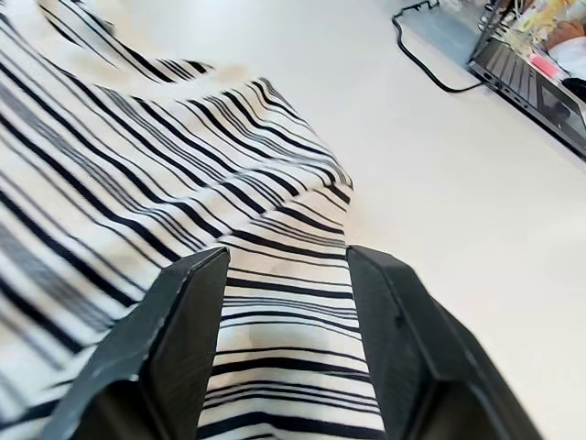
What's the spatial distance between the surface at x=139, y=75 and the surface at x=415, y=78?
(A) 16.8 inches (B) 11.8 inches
(B)
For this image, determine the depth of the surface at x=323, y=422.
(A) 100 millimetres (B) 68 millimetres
(A)
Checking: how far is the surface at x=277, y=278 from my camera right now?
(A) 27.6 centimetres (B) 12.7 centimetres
(B)
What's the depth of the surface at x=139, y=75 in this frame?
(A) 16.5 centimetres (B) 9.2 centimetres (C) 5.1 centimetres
(A)
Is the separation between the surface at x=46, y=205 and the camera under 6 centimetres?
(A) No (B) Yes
(A)
